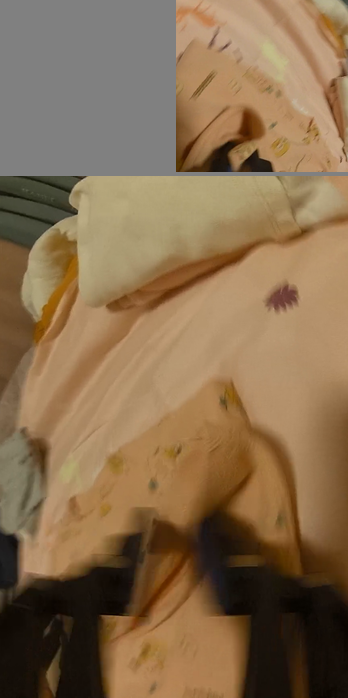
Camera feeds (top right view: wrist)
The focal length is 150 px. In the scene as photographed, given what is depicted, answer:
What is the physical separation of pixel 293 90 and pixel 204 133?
20.5 centimetres

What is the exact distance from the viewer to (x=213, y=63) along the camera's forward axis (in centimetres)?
15.6

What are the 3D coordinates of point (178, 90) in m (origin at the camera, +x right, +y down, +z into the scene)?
(-0.071, 0.002, 0.115)

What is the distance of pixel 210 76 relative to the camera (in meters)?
0.14

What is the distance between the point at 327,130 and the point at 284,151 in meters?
0.21

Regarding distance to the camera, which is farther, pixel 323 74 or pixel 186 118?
pixel 323 74

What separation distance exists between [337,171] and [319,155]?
6.18 inches

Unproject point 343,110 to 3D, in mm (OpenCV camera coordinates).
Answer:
(245, 62, 397)

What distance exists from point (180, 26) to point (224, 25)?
0.243ft

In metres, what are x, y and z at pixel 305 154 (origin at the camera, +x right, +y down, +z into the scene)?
(0.074, 0.107, 0.218)

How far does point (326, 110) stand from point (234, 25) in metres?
0.32

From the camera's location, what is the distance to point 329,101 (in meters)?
0.44

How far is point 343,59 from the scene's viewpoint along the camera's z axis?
485 mm

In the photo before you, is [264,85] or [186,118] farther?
[264,85]

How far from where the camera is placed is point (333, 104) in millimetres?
429

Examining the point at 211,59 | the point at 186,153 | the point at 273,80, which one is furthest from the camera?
the point at 273,80

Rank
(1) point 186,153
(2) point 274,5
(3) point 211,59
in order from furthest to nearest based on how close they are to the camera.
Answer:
(2) point 274,5
(3) point 211,59
(1) point 186,153

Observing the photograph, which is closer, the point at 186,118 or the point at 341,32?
the point at 186,118

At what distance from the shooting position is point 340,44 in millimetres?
486

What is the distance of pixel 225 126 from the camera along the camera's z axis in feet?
0.40

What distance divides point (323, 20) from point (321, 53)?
0.12m

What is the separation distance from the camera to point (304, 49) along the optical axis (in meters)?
0.39

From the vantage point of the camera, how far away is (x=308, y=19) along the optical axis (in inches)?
15.43
